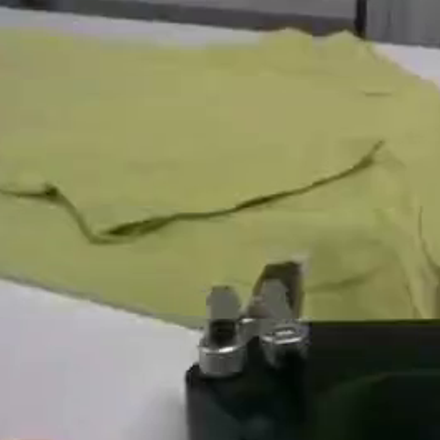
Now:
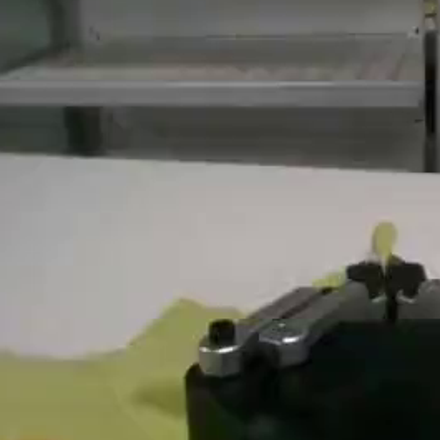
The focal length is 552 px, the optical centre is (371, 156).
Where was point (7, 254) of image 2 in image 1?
[20, 61]
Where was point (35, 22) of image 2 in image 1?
out of view
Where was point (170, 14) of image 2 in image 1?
out of view
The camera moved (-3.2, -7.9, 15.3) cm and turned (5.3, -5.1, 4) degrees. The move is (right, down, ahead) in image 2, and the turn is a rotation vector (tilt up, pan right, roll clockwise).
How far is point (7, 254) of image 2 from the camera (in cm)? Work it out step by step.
Match in image 1: (20, 61)
Lens distortion: too large to triangulate
Estimated depth ≈ 34.3 cm
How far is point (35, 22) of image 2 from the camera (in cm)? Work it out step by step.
Match in image 1: out of view, so can't triangulate
Estimated depth ≈ 124.1 cm
